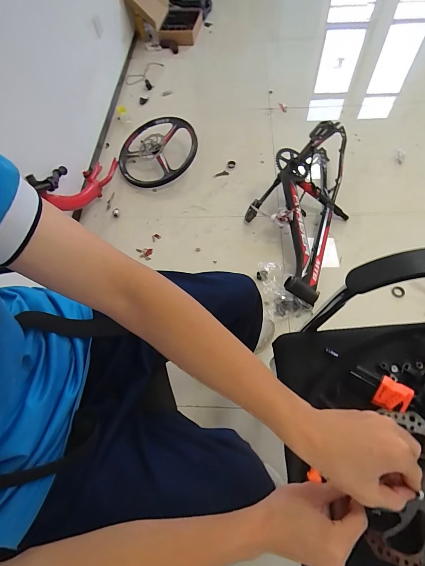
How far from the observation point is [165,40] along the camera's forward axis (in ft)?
6.685

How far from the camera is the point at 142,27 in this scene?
2108 mm

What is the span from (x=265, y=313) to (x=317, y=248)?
326 millimetres

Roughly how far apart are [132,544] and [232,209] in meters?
1.237

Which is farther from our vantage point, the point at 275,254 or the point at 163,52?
the point at 163,52

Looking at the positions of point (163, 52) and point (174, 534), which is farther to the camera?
point (163, 52)

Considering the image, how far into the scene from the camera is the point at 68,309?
0.511 m

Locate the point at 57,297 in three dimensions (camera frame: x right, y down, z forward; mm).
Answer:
(-271, 26, 520)

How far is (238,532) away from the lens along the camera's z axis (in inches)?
12.47

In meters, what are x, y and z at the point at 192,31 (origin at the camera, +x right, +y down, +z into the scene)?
(-0.135, -1.697, 2.000)

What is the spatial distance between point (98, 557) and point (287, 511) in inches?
7.79

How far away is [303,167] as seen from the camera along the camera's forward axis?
129.3 cm

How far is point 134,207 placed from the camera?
143.5cm

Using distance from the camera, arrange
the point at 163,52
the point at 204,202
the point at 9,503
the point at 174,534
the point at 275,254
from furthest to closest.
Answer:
the point at 163,52
the point at 204,202
the point at 275,254
the point at 9,503
the point at 174,534

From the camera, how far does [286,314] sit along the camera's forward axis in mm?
1094

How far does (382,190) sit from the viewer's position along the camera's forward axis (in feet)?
5.236

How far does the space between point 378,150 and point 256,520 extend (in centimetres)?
166.3

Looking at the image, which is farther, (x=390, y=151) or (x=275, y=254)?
(x=390, y=151)

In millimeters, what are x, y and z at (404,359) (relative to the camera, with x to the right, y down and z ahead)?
(358, 144, 554)

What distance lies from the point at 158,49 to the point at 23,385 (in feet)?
7.974

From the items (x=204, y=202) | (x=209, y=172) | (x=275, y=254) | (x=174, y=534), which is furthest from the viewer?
(x=209, y=172)

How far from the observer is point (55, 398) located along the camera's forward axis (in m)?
0.433

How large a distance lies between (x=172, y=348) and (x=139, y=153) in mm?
1436
